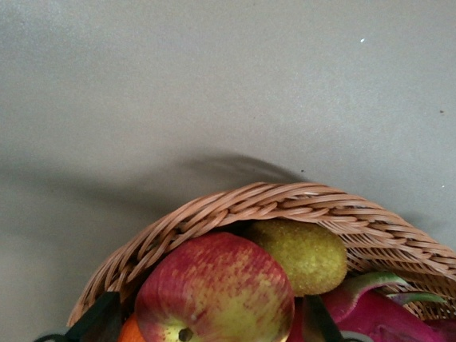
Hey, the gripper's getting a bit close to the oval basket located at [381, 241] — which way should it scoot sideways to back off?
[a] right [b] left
b
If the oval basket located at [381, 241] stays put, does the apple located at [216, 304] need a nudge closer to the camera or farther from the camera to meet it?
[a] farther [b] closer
a
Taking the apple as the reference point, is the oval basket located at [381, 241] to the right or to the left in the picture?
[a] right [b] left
a
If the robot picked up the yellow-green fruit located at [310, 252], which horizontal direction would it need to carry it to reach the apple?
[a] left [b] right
a
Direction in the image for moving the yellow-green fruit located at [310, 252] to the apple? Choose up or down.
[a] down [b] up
a
